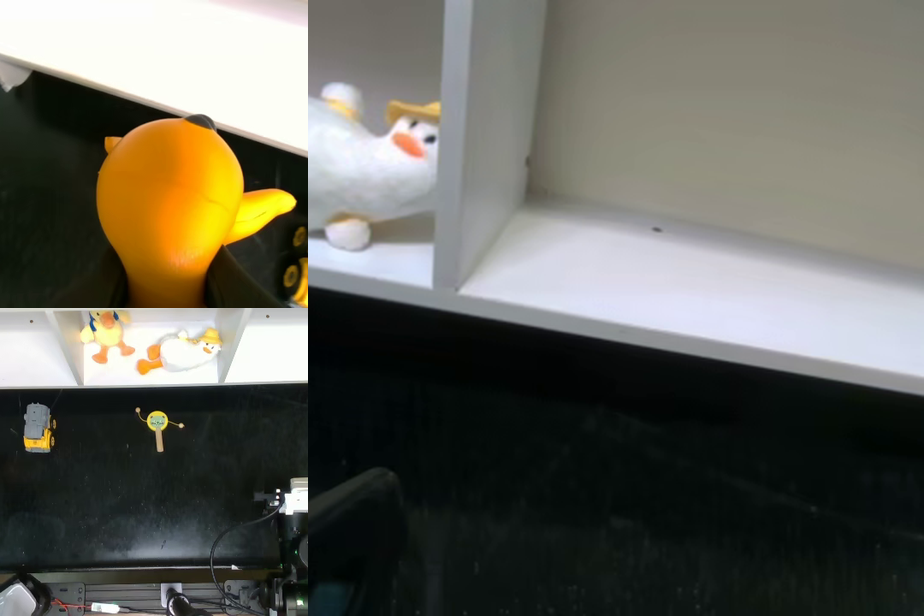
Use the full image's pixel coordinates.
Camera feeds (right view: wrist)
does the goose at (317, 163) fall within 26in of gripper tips yes
